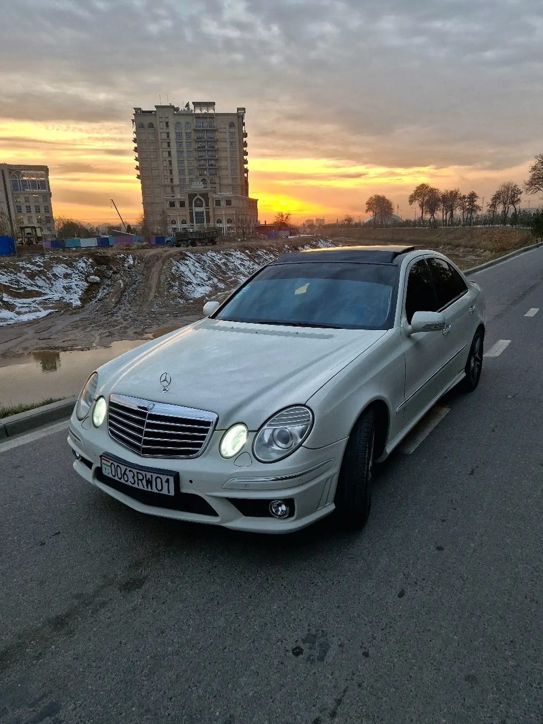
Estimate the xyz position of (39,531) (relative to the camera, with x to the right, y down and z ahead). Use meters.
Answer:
(-1.44, 1.05, 3.18)

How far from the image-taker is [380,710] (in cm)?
194

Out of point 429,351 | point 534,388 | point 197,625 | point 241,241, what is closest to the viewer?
point 197,625

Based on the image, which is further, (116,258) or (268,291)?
(116,258)

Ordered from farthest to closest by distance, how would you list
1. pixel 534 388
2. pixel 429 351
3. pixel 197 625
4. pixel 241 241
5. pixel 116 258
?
1. pixel 241 241
2. pixel 116 258
3. pixel 534 388
4. pixel 429 351
5. pixel 197 625

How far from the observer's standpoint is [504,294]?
13.4 metres

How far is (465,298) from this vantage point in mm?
5257

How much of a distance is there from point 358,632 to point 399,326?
2063 millimetres

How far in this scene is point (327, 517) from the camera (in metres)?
3.12

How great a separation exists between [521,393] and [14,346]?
506 inches

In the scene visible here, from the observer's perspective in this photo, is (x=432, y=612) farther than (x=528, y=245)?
No

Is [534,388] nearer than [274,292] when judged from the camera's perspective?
No

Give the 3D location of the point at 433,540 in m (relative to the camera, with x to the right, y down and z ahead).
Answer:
(0.95, 1.05, 2.97)

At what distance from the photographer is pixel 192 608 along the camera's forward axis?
2.50 meters

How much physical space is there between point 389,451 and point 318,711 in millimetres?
1769

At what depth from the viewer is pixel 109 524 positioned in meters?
3.21

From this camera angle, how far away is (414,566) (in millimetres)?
2753

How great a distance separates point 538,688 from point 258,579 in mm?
1325

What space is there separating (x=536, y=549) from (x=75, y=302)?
876 inches

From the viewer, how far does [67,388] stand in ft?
27.7

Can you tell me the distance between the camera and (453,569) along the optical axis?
8.93 feet

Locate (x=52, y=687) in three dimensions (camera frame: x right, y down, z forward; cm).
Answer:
(-90, 133, 210)

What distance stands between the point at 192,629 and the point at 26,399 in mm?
6778
